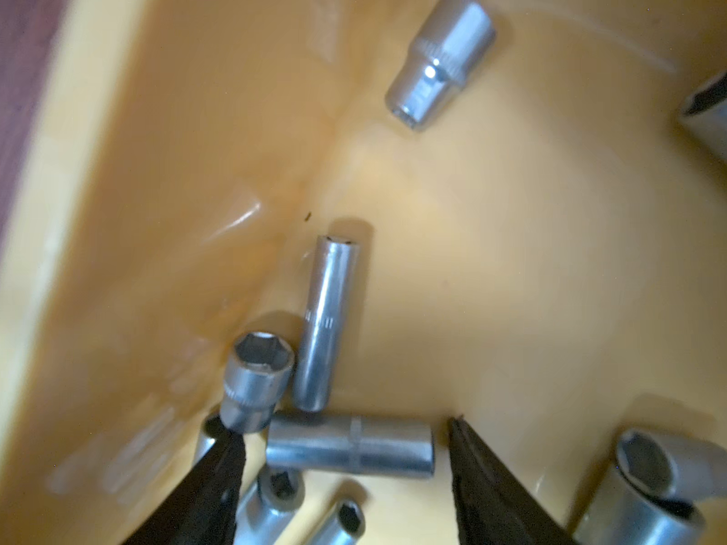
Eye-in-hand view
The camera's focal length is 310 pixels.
Q1. How far would I have to move to get from the short hex socket at x=258, y=382 to the spot at x=566, y=459 in a straight line, in cm?
A1. 9.6cm

Q2. I want to know how far the short hex socket at x=258, y=382 is from the camera. (in cm)
A2. 8.3cm

Q3. How far back from the lens is the long socket at x=350, y=445, in cm?
A3. 8.9cm

Q4. Can you tell me whether the spot at x=316, y=513 or the spot at x=504, y=135 is closer to the camera?
A4. the spot at x=504, y=135

Q5. From this vantage point, how far off is the spot at x=422, y=330, in cm?
A5. 9.1cm

